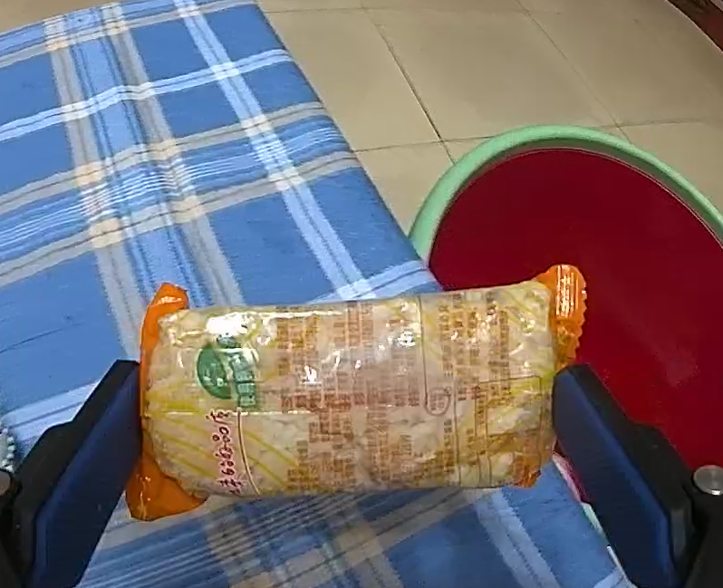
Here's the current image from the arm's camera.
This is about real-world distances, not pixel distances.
(1) Any idea how far the spot at pixel column 537, row 444 is from the spot at pixel column 65, row 583? Tell me briefly.
Solution: Around 9.6 cm.
(2) Determine whether the spot at pixel column 353, row 193 or the spot at pixel column 403, row 32 is closer to the camera. Answer in a sentence.
Solution: The spot at pixel column 353, row 193 sits closer.
(3) Distance from the spot at pixel column 353, row 193 to the spot at pixel column 221, row 457? Tell me briefly.
Solution: Roughly 16.3 cm.
(4) Say the depth of the spot at pixel column 522, row 87. Tell me briefly.
Solution: Close to 123.1 cm.
(5) Given the spot at pixel column 65, row 583 and the spot at pixel column 221, row 457, return the one closer to the camera. Answer in a sentence.
Solution: The closer one is the spot at pixel column 65, row 583.
(6) Judge whether the spot at pixel column 537, row 444 lies more than 6 cm away from the camera.
Solution: yes
